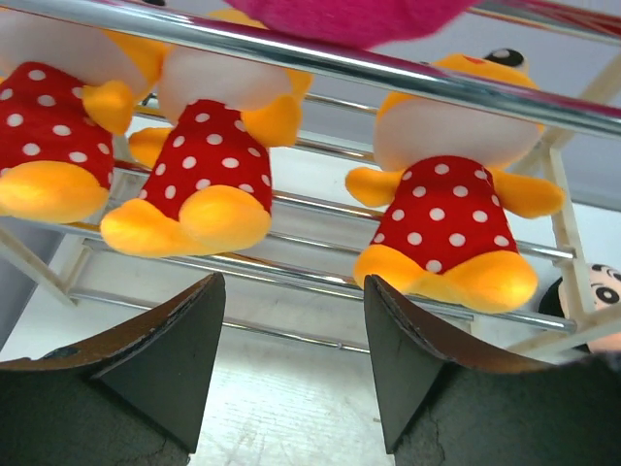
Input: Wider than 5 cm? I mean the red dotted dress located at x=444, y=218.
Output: Yes
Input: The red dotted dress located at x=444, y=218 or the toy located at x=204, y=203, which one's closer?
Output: The toy
